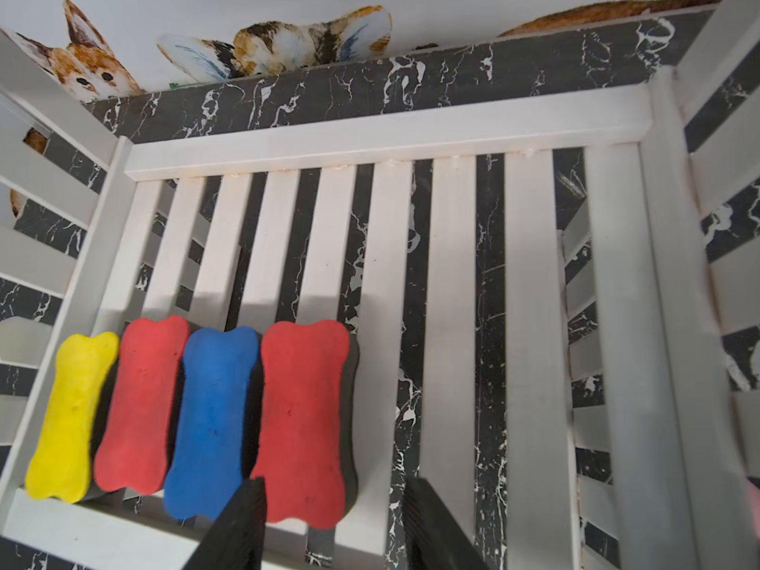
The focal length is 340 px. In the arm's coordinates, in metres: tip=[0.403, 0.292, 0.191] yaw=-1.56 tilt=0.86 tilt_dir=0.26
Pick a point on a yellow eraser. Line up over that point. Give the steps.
Yellow eraser: pixel (60, 469)
Where the gripper would land: (381, 481)
Error right in the image ≈ -0.140 m
Error up in the image ≈ 0.003 m
Image right, in the arm's axes = (cos(yaw), sin(yaw)) = (cos(-1.56), sin(-1.56)) = (0.011, -1.000)
Image up, in the arm's axes = (-sin(yaw), cos(yaw)) = (1.000, 0.011)
Move = error right × image right + error up × image up = -0.140 × (0.011, -1.000) + 0.003 × (1.000, 0.011) = (0.001, 0.140) m
Goal = tip + move = (0.403, 0.292) + (0.001, 0.140) = (0.404, 0.432) m
Length of the move = √(0.001² + 0.140²) = 0.140 m
Already lined up (within 0.02 m)? 0.140 ≥ 0.02, so no
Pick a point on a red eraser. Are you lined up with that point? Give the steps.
Red eraser: pixel (132, 454)
Where the gripper would land: (381, 481)
Error right in the image ≈ -0.101 m
Error up in the image ≈ 0.009 m
Image right, in the arm's axes = (cos(yaw), sin(yaw)) = (cos(-1.56), sin(-1.56)) = (0.011, -1.000)
Image up, in the arm's axes = (-sin(yaw), cos(yaw)) = (1.000, 0.011)
Move = error right × image right + error up × image up = -0.101 × (0.011, -1.000) + 0.009 × (1.000, 0.011) = (0.008, 0.101) m
Goal = tip + move = (0.403, 0.292) + (0.008, 0.101) = (0.411, 0.393) m
Length of the move = √(0.008² + 0.101²) = 0.101 m
Lined up (within 0.02 m)? 0.101 ≥ 0.02, so no
